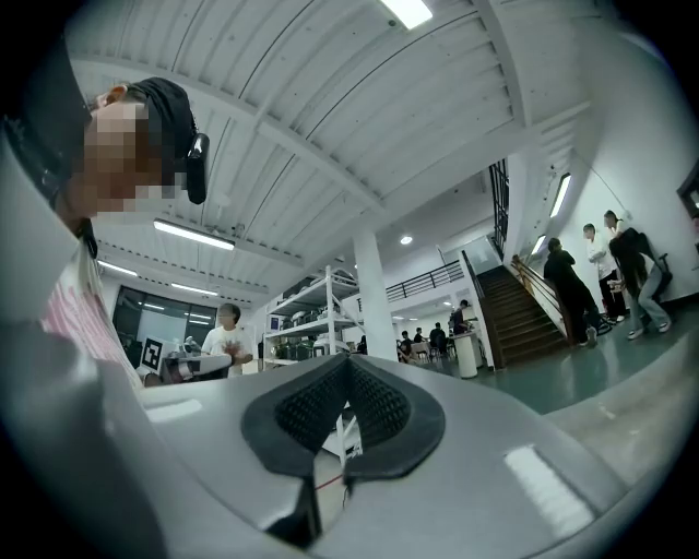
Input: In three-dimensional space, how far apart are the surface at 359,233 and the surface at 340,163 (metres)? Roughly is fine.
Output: Approximately 1.0 meters.
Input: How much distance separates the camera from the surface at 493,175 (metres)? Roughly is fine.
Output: Approximately 2.6 meters.
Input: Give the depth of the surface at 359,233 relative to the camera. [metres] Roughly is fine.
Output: Approximately 2.3 meters.
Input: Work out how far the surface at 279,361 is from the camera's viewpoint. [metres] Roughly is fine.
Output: Approximately 2.0 meters.
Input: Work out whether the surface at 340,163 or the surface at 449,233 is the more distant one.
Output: The surface at 449,233.
